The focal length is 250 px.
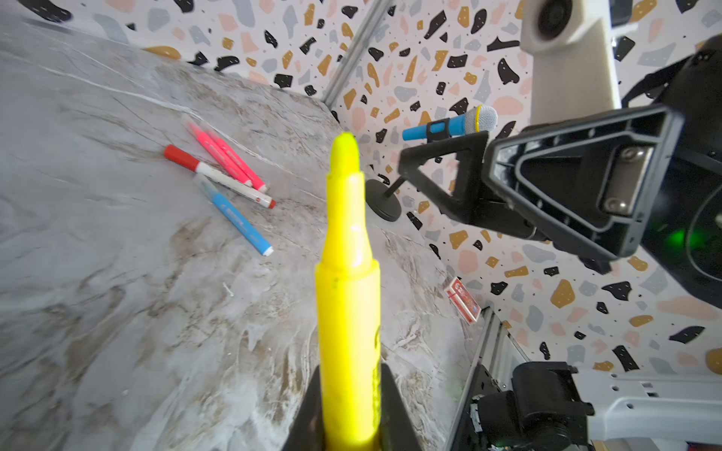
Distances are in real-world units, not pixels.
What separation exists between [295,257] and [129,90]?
12.32 inches

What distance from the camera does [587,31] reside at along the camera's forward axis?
14.2 cm

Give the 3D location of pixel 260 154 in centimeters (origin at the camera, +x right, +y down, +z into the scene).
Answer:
(-16.9, -13.0, 44.3)

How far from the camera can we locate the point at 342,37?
654 mm

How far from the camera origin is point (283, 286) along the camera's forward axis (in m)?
0.327

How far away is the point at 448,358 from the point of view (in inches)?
17.73

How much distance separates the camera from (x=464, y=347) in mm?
500

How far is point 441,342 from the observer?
46.4cm

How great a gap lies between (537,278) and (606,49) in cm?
57.5

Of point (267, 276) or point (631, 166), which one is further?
point (267, 276)

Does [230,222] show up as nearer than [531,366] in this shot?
Yes

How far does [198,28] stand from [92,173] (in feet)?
1.155

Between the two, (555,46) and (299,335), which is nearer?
(555,46)

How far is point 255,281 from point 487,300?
0.599 metres

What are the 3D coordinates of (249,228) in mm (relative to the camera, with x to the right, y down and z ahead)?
(-139, -6, 327)

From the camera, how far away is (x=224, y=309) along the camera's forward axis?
0.268 meters

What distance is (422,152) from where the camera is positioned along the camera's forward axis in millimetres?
175
